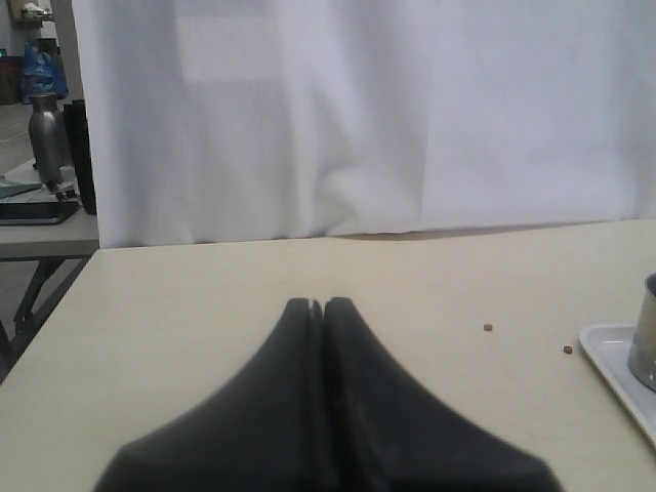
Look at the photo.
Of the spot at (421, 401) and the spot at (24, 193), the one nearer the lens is the spot at (421, 401).
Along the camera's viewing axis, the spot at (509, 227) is 70.5 centimeters out.
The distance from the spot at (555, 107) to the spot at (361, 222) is 28.8 centimeters.
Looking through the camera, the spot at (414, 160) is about 64.5 centimeters away.
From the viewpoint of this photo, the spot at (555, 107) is 65.1 centimeters away.
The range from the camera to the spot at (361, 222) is 67.5 centimeters.
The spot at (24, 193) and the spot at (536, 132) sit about 88.7 centimeters from each other.
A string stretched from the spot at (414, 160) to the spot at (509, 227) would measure 17.7 centimeters.
